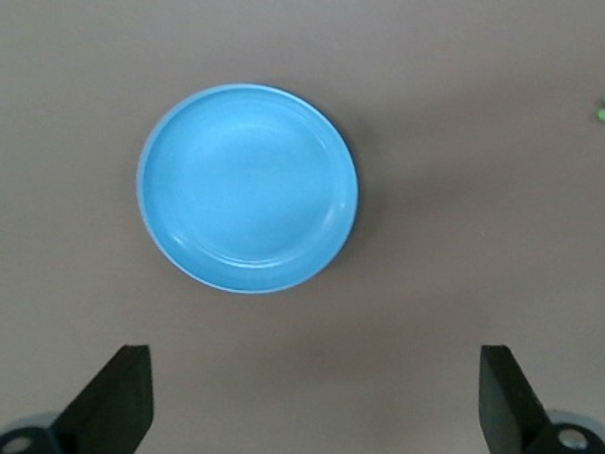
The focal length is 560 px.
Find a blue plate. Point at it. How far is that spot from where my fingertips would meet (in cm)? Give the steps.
Where the fingertips would meet: pixel (317, 358), depth ≈ 16.4 cm
Blue plate: pixel (247, 174), depth ≈ 52.3 cm
Ahead = object depth − fingertip depth = 52.3 − 16.4 = 35.9 cm
Right of the fingertips ≈ -8.7 cm
Down from the fingertips ≈ -3.5 cm
Distance = √(ahead² + right² + down²) = √(35.9² + (-8.7)² + (-3.5)²) = 37.1 cm
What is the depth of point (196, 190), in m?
0.524
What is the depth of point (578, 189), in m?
0.543
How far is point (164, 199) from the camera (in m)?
0.519
